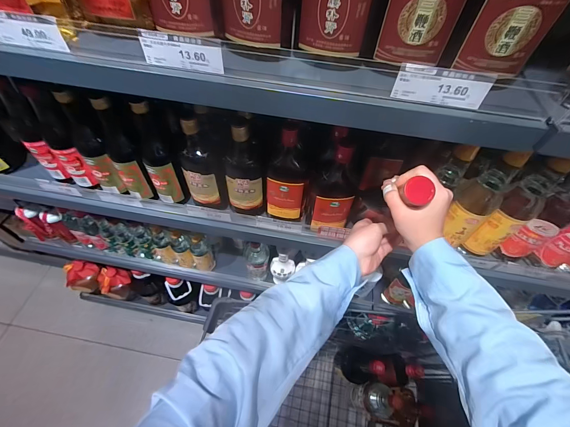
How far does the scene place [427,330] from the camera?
36.8 cm

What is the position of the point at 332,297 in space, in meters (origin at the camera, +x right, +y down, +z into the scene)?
(0.062, 0.109, 0.364)

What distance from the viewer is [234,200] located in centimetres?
60.4

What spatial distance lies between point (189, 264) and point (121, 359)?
29.75 inches

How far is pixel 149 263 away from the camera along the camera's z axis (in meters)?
0.945

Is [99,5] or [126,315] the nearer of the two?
[99,5]

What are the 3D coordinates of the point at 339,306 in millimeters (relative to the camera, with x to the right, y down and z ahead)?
(73, 124, 376)

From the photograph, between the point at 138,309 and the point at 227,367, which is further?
the point at 138,309

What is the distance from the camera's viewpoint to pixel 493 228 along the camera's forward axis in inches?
20.59

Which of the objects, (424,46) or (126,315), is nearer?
(424,46)

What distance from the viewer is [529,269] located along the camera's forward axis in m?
0.557

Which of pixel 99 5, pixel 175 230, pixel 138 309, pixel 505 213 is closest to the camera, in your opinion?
pixel 99 5

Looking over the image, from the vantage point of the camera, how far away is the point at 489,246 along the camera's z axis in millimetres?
552

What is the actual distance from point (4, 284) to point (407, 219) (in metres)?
1.851

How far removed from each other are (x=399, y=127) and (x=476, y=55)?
16.7 cm

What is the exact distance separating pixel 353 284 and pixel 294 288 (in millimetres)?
89

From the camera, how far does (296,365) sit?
1.065 ft

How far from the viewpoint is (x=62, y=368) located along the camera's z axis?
120.1cm

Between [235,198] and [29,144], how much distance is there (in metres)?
0.430

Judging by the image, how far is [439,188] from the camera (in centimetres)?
33.7

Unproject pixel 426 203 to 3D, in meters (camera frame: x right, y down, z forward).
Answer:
(0.173, -0.012, 0.342)

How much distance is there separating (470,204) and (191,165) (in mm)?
520

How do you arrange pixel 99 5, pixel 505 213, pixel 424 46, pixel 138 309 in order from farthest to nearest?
pixel 138 309
pixel 505 213
pixel 99 5
pixel 424 46
